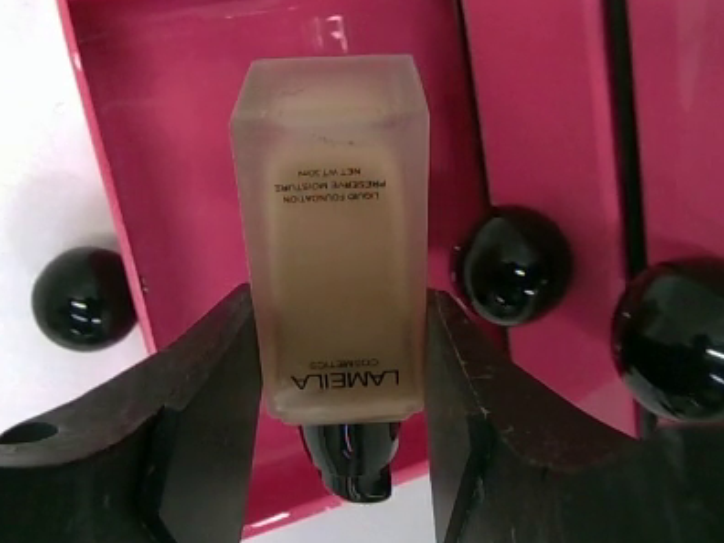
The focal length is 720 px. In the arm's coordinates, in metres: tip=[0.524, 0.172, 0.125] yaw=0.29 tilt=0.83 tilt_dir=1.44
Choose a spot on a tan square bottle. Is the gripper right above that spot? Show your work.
Tan square bottle: at (330, 227)
Where the gripper would land: (342, 304)
Offset right in the image ≈ -0.011 m
Offset up in the image ≈ 0.020 m
Image right, in the arm's axes = (cos(yaw), sin(yaw)) = (cos(0.29), sin(0.29)) = (0.958, 0.286)
Image up, in the arm's axes = (-sin(yaw), cos(yaw)) = (-0.286, 0.958)
Move = offset right × image right + offset up × image up = -0.011 × (0.958, 0.286) + 0.020 × (-0.286, 0.958) = (-0.016, 0.016) m
New position = tip + move = (0.524, 0.172) + (-0.016, 0.016) = (0.508, 0.188) m
Length of the move = √((-0.016)² + 0.016²) = 0.023 m
Lined up (within 0.02 m)? 0.023 ≥ 0.02, so no
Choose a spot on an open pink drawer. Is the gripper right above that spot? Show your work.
Open pink drawer: at (181, 53)
Where the gripper would land: (342, 304)
Offset right in the image ≈ -0.016 m
Offset up in the image ≈ 0.058 m
Image right, in the arm's axes = (cos(yaw), sin(yaw)) = (cos(0.29), sin(0.29)) = (0.958, 0.286)
Image up, in the arm's axes = (-sin(yaw), cos(yaw)) = (-0.286, 0.958)
Move = offset right × image right + offset up × image up = -0.016 × (0.958, 0.286) + 0.058 × (-0.286, 0.958) = (-0.032, 0.051) m
New position = tip + move = (0.524, 0.172) + (-0.032, 0.051) = (0.492, 0.223) m
Length of the move = √((-0.032)² + 0.051²) = 0.060 m
Lined up (within 0.02 m)? 0.060 ≥ 0.02, so no
